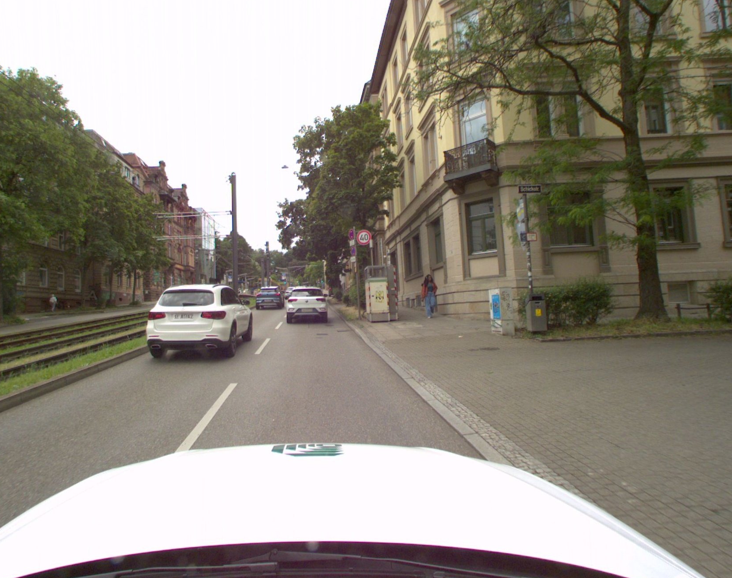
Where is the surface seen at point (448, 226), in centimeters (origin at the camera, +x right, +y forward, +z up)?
(296, 1659, 231)

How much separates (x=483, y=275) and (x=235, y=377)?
10749 mm

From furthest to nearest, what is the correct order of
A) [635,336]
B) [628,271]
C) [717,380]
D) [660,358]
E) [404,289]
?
[404,289], [628,271], [635,336], [660,358], [717,380]

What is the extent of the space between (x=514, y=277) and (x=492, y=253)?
121 centimetres

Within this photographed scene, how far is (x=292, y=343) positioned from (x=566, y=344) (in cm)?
646

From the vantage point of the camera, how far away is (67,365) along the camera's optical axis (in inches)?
285

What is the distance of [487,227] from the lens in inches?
636

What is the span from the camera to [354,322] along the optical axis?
56.0ft

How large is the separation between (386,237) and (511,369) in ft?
82.3

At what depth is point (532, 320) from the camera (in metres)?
10.5

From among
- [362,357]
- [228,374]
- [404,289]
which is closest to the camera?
[228,374]

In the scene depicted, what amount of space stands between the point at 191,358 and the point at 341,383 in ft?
13.6

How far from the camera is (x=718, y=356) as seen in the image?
790 cm

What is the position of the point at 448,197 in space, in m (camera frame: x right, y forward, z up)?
(2.94, 16.49, 3.35)

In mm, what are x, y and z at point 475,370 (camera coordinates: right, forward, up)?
(1748, 7480, -1326)

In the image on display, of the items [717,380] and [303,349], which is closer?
[717,380]

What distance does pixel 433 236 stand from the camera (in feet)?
62.5

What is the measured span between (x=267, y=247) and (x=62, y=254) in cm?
2225

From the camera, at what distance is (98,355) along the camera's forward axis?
886 cm

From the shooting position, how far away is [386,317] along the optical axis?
16.0 meters

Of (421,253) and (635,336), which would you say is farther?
(421,253)

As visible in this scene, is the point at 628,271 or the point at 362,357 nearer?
the point at 362,357

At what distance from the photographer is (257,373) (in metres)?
7.59
